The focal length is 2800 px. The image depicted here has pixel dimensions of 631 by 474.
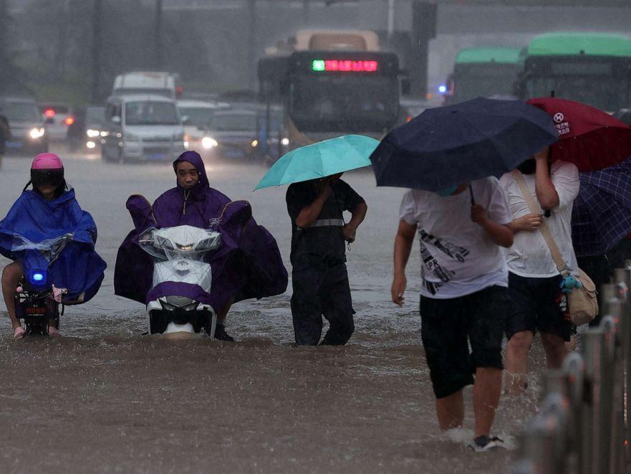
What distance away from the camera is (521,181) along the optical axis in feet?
45.0

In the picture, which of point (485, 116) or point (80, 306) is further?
point (80, 306)

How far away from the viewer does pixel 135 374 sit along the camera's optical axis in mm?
16002

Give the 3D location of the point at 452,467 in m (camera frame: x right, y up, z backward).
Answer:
(0.56, -0.94, -11.43)

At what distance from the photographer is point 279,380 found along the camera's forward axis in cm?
1571

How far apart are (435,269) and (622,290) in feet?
6.83

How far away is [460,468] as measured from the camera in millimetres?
11350

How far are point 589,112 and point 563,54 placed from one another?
140 feet

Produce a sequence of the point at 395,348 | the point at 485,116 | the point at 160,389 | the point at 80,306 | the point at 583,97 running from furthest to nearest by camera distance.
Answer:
1. the point at 583,97
2. the point at 80,306
3. the point at 395,348
4. the point at 160,389
5. the point at 485,116

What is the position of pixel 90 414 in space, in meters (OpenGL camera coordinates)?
(-1.10, -0.87, -13.74)

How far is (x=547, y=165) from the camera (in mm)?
13740

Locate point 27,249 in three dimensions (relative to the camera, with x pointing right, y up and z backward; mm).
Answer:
(-1889, -85, -18394)

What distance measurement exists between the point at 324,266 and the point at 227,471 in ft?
20.4

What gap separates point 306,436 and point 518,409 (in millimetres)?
1381

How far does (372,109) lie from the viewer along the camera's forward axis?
2458 inches

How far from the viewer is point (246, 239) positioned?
61.3 feet

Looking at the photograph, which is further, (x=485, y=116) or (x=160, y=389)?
(x=160, y=389)

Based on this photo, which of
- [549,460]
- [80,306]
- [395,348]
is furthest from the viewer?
[80,306]

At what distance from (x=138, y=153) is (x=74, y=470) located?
6521 cm

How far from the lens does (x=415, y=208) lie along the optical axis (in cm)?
1204

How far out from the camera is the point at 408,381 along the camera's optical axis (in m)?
15.9

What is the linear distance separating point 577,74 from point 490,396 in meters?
44.5

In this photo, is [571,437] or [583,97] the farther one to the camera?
[583,97]
